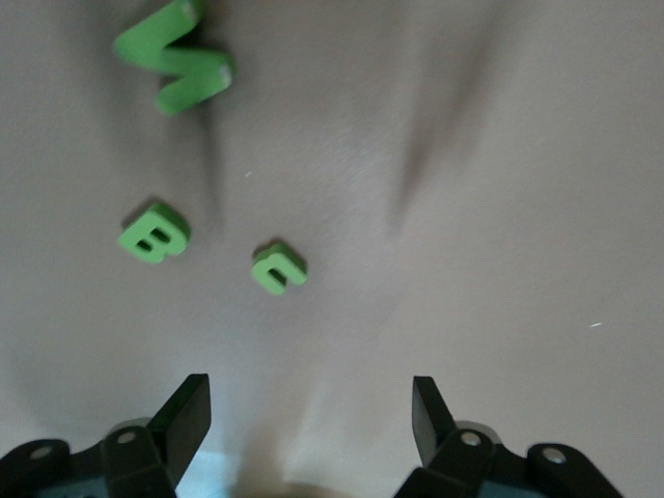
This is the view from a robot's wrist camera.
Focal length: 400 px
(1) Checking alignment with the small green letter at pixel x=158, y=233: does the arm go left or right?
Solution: Left.
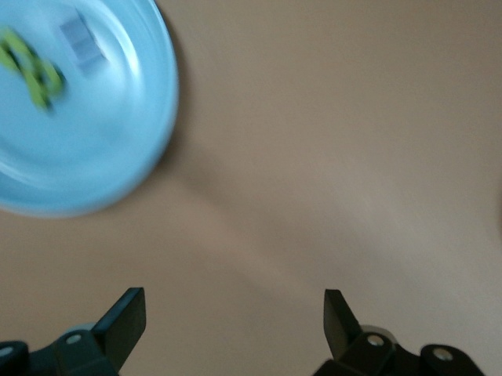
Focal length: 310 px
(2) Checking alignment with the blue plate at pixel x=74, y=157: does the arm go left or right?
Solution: Left.
